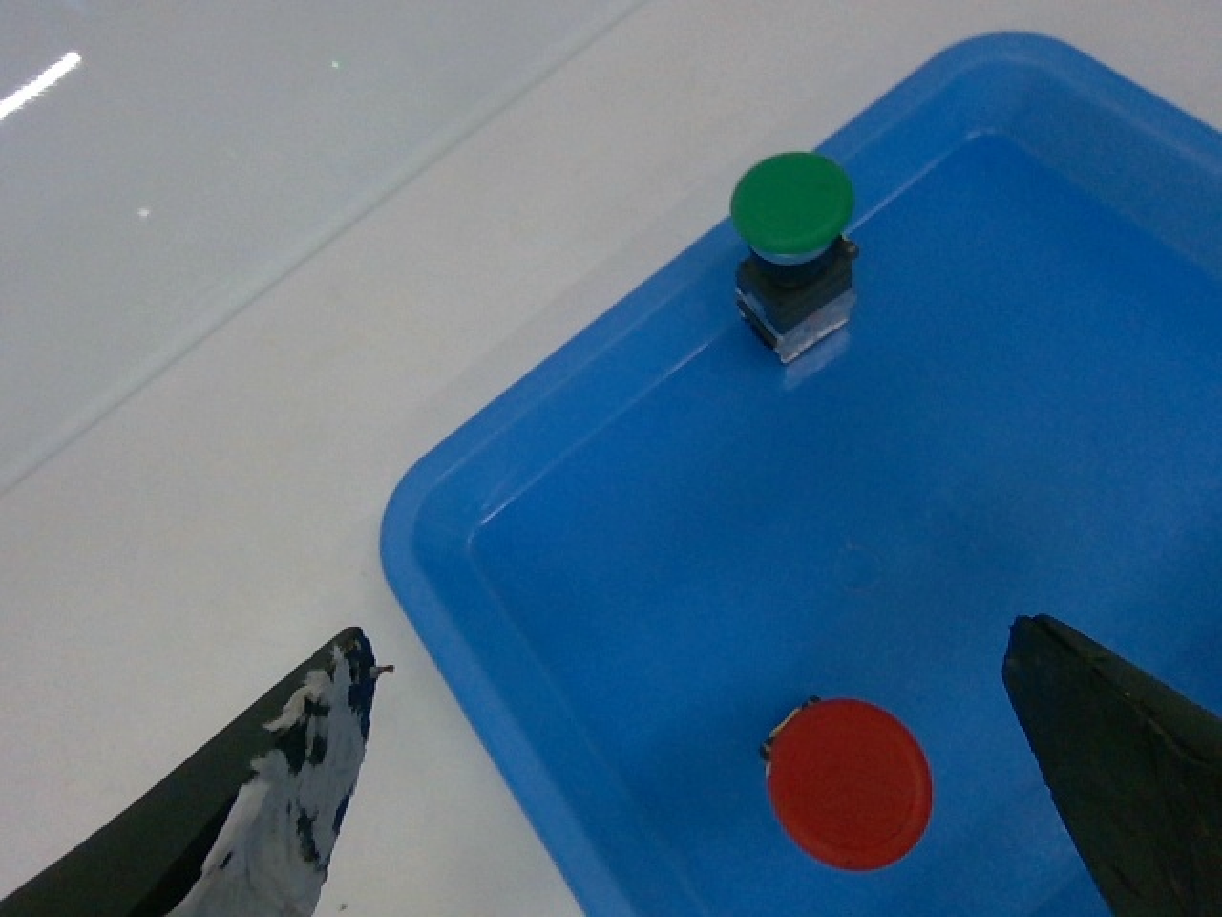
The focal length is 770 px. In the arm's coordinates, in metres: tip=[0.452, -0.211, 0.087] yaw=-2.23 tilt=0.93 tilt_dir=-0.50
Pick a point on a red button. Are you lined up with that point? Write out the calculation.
Red button: pixel (850, 784)
Going straight down, the gripper lands at: (773, 729)
Error right in the image ≈ 0.021 m
Error up in the image ≈ -0.017 m
Image right, in the arm's axes = (cos(yaw), sin(yaw)) = (cos(-2.23), sin(-2.23)) = (-0.612, -0.790)
Image up, in the arm's axes = (-sin(yaw), cos(yaw)) = (0.790, -0.612)
Move = error right × image right + error up × image up = 0.021 × (-0.612, -0.790) + (-0.017) × (0.790, -0.612) = (-0.026, -0.006) m
Target = tip + move = (0.452, -0.211) + (-0.026, -0.006) = (0.426, -0.217) m
Distance to move = √((-0.026)² + (-0.006)²) = 0.027 m
Lined up (within 0.02 m)? 0.027 ≥ 0.02, so no
